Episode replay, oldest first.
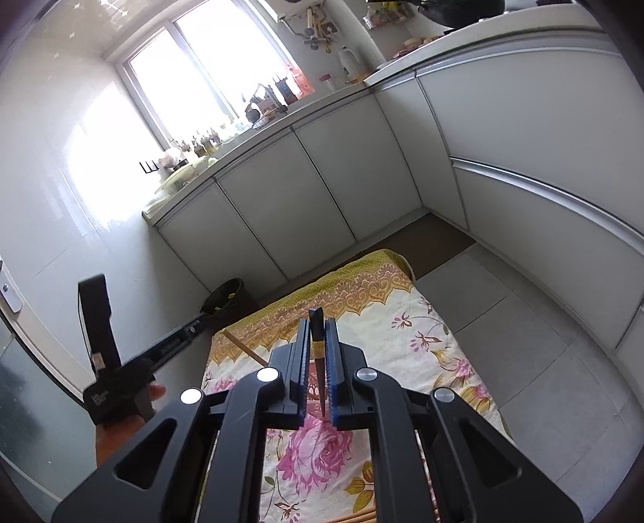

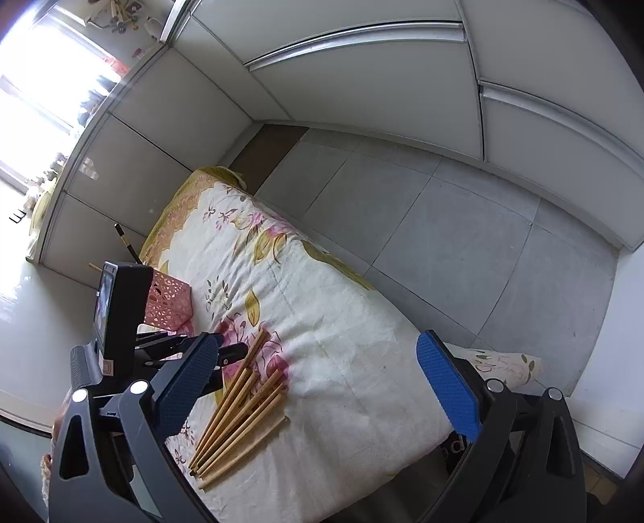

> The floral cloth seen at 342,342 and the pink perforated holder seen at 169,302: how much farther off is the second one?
12.3 centimetres more distance.
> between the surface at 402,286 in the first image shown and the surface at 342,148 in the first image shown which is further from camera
The surface at 342,148 in the first image shown is further.
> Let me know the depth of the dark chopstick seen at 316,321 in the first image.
12.1 centimetres from the camera.
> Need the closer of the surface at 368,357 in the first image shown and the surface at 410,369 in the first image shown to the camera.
The surface at 410,369 in the first image shown is in front.
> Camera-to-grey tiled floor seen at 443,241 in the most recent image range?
About 51.5 centimetres from the camera.
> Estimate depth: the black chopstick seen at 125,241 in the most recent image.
About 30.5 centimetres.
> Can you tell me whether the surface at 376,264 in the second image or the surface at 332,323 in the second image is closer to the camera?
Pretty sure it's the surface at 332,323 in the second image.
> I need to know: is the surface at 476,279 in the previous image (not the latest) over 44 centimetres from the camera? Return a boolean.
true
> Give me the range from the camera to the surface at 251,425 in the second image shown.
Close to 23.3 centimetres.
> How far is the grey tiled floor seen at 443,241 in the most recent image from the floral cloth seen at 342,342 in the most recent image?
That's roughly 41.5 centimetres.
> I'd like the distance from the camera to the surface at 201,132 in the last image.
97.2 centimetres or so.
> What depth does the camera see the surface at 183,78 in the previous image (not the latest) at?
Roughly 119.3 centimetres.
